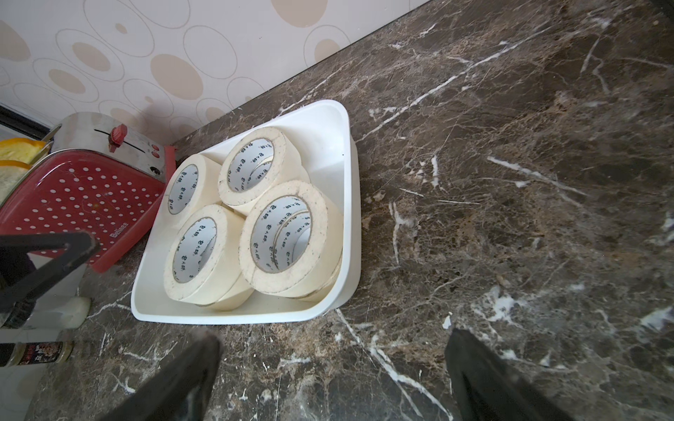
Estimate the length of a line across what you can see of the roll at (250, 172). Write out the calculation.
Actual size ≈ 12.2 cm
Edge pixels: (218, 190), (296, 148)
Size in the image = √((296 − 218)² + (190 − 148)²) = 89 px
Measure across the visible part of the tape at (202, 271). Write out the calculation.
Actual size ≈ 12.1 cm
Edge pixels: (198, 210), (210, 304)
Size in the image = √((210 − 198)² + (304 − 210)²) = 95 px
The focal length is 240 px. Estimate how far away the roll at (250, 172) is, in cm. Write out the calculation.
Distance = focal length × actual size / size in the image = 240 × 12.2 / 89 = 32.9 cm
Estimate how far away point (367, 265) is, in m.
0.27
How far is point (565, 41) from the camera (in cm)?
26.5
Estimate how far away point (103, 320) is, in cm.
48.7
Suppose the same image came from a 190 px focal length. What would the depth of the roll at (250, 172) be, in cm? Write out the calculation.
Distance = focal length × actual size / size in the image = 190 × 12.2 / 89 = 26.0 cm
